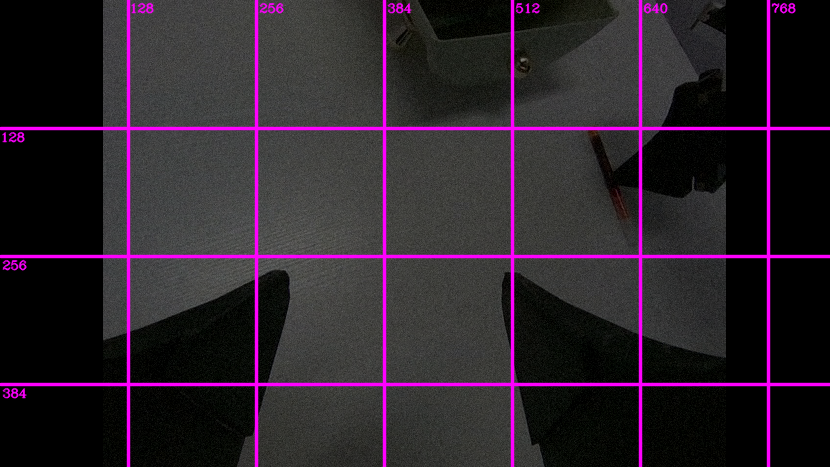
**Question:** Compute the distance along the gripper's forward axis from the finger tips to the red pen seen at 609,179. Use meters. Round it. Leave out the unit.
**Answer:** 0.24

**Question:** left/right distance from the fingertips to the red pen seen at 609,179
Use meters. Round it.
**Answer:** right 0.23

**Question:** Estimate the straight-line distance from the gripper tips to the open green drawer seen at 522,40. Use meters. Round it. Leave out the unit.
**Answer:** 0.28

